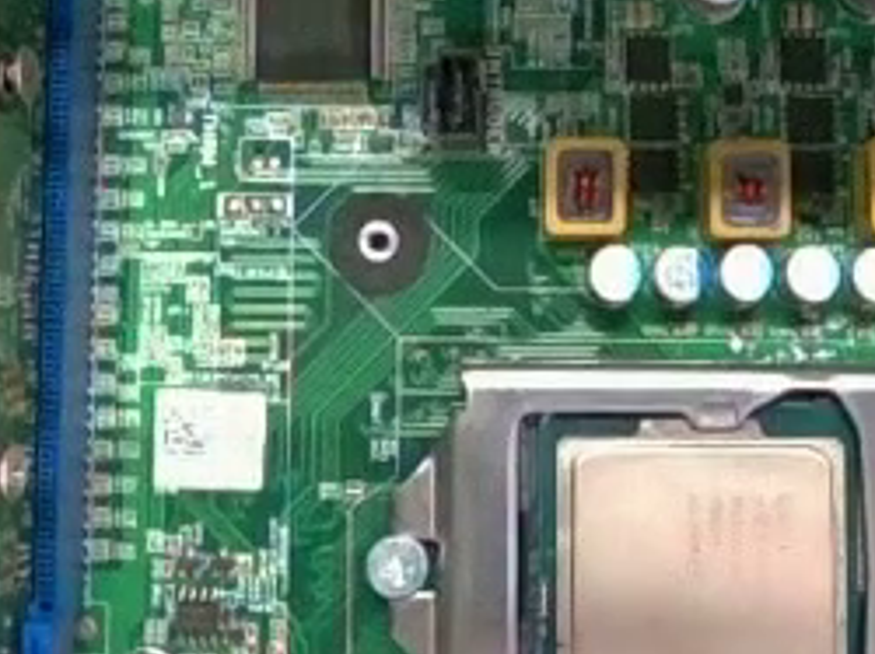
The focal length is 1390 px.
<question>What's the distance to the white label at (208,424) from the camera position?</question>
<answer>Approx. 16.4 cm</answer>
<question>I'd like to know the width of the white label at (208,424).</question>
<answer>Approx. 1.3 cm</answer>
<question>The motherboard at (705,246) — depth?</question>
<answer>Approx. 16.0 cm</answer>
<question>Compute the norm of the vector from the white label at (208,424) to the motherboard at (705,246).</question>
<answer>Approx. 6.2 cm</answer>
